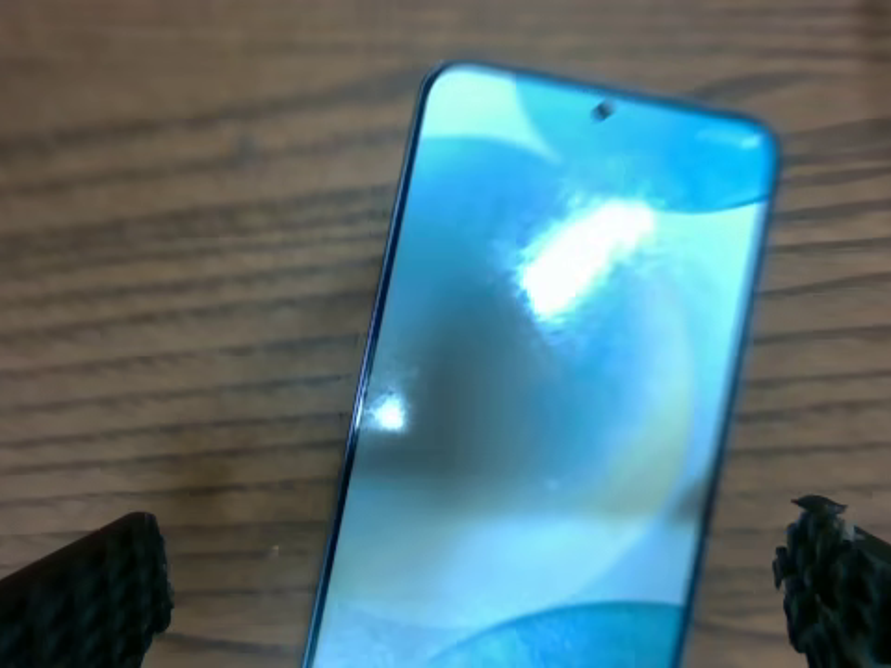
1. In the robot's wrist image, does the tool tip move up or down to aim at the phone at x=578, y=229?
up
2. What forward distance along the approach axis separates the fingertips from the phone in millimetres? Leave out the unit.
49
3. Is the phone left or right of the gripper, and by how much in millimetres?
right 25
